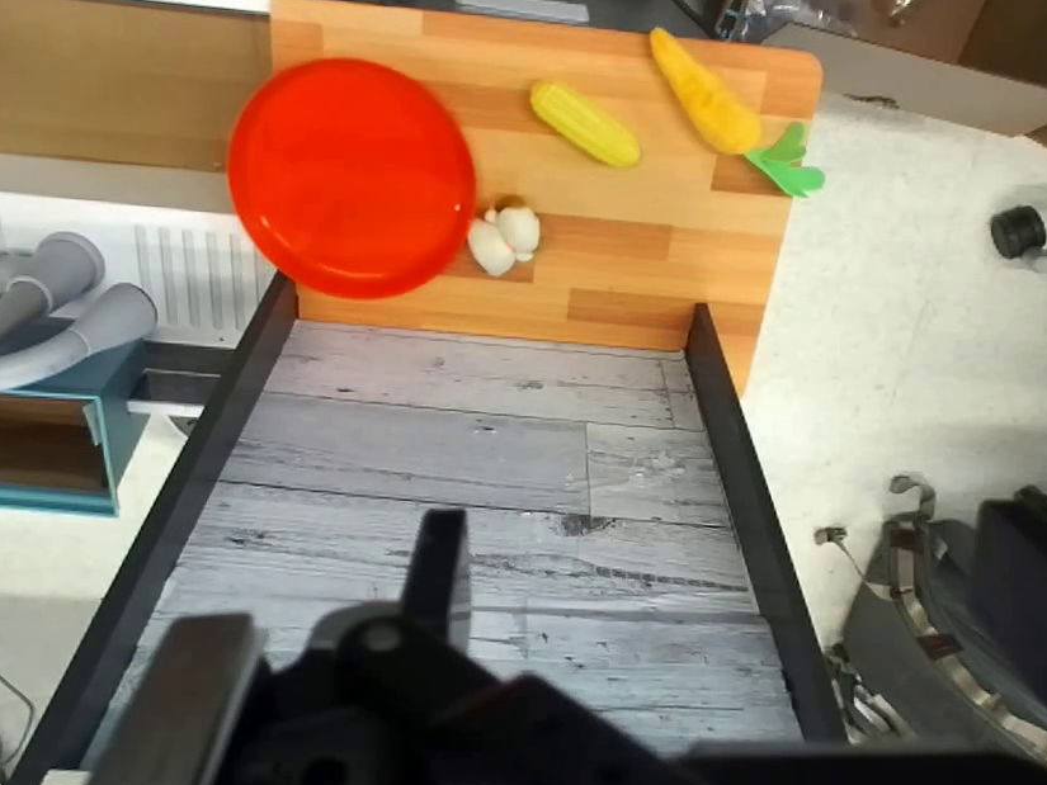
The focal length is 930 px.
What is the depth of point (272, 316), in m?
0.663
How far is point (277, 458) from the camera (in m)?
0.593
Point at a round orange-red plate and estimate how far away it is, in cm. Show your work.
Location: (349, 157)
Opposite edges: (229, 179), (474, 179)
Size in pixels = 474 - 229 = 245 px
Actual size ≈ 17.9 cm
Depth = focal length * actual size / size in pixels = 930 * 17.9 / 245 = 67.9 cm
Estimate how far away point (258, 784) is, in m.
0.096
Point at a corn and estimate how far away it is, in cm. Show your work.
Location: (564, 109)
Opposite edges: (531, 87), (638, 161)
Size in pixels = sqrt((638 - 531)^2 + (161 - 87)^2) = 130 px
Actual size ≈ 9.2 cm
Depth = focal length * actual size / size in pixels = 930 * 9.2 / 130 = 65.8 cm
